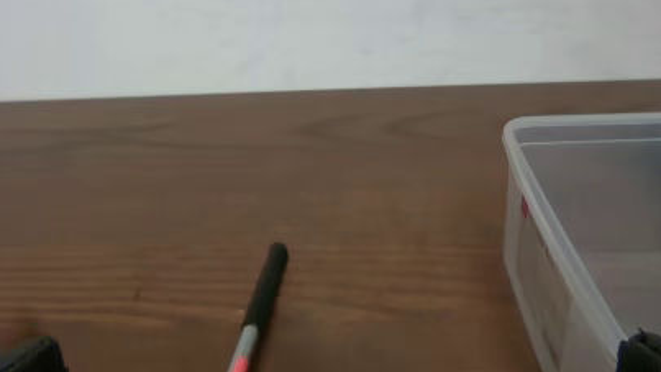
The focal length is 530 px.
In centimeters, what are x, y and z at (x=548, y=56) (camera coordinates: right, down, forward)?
(23.9, -14.2, 56.7)

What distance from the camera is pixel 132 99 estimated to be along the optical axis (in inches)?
24.45

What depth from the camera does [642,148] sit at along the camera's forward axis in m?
0.311

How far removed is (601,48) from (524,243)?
1.246 ft

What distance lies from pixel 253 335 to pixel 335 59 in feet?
1.180

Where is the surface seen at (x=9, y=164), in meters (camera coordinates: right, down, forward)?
(-0.301, -0.020, 0.511)

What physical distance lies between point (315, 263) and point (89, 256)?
0.545 feet

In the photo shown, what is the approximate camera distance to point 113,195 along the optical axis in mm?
459

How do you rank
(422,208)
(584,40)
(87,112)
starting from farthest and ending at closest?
(87,112)
(584,40)
(422,208)

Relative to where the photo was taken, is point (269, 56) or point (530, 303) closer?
point (530, 303)

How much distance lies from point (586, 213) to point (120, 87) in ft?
1.661

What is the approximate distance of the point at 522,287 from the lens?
31.0cm

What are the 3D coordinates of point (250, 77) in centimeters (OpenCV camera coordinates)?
(-8.9, -12.1, 59.8)

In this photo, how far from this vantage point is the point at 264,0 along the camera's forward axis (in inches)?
21.60

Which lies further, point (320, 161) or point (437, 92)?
point (437, 92)

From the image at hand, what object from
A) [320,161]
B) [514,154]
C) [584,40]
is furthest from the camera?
[584,40]

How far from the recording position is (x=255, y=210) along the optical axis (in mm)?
428

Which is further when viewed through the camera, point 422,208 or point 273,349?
point 422,208

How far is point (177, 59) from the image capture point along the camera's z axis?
0.591m

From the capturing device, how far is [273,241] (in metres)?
0.396

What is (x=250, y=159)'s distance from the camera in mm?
494

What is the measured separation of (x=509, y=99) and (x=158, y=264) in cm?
39.7

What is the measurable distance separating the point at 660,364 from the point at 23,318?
369 millimetres
